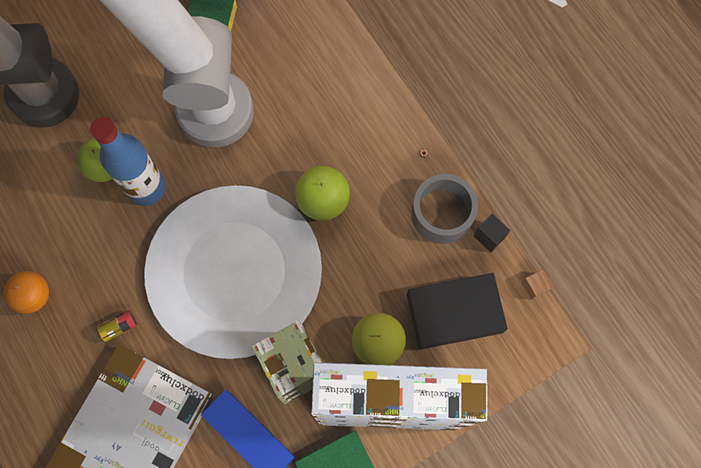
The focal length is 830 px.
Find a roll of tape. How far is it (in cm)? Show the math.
Pixel: (452, 186)
Edges: (433, 241), (455, 175)
Apparent span = √((455 - 433)² + (241 - 175)²) = 70 px
Actual span ≈ 10.1 cm
Distance from the camera = focal length · actual span / apparent span = 830 · 10.1 / 70 = 119.8 cm
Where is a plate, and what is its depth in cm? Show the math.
Pixel: (231, 270)
Edges: (157, 319), (306, 221)
Apparent span = √((306 - 157)² + (319 - 221)²) = 178 px
Actual span ≈ 25.7 cm
Distance from the camera = focal length · actual span / apparent span = 830 · 25.7 / 178 = 119.8 cm
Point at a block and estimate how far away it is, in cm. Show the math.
Pixel: (491, 232)
Edges: (481, 243), (501, 222)
Apparent span = √((501 - 481)² + (243 - 222)²) = 29 px
Actual span ≈ 4.4 cm
Distance from the camera = focal length · actual span / apparent span = 830 · 4.4 / 29 = 125.9 cm
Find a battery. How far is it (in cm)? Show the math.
Pixel: (117, 325)
Edges: (100, 334), (134, 317)
Apparent span = √((134 - 100)² + (334 - 317)²) = 38 px
Actual span ≈ 5.3 cm
Distance from the camera = focal length · actual span / apparent span = 830 · 5.3 / 38 = 115.8 cm
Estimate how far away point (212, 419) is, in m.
1.142
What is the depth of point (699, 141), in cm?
219.8
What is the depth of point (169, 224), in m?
1.232
